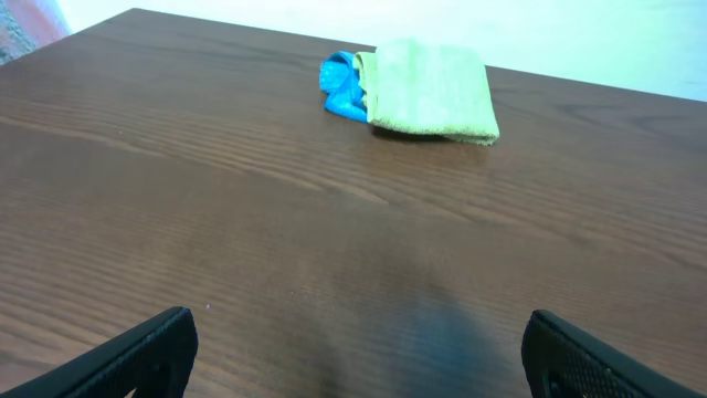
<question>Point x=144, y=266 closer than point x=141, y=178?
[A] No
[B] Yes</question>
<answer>[B] Yes</answer>
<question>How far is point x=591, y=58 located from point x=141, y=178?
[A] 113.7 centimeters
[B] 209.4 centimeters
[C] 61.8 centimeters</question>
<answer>[C] 61.8 centimeters</answer>
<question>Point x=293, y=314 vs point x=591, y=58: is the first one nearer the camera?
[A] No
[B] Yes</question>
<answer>[B] Yes</answer>
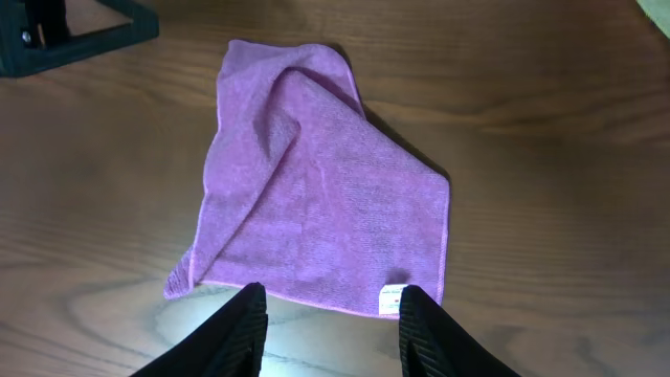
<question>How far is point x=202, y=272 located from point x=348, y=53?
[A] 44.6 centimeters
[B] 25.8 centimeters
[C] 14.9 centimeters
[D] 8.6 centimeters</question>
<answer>[B] 25.8 centimeters</answer>
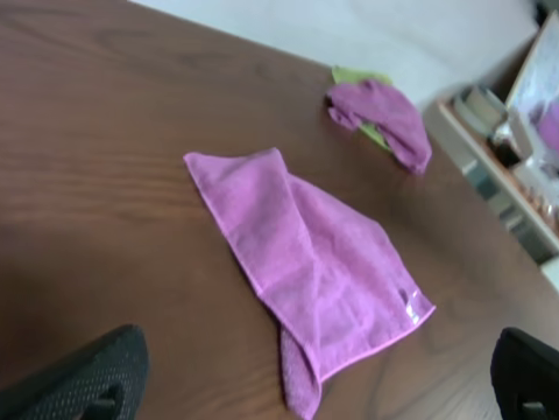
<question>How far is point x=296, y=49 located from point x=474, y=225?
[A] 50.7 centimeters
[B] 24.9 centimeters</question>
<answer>[A] 50.7 centimeters</answer>
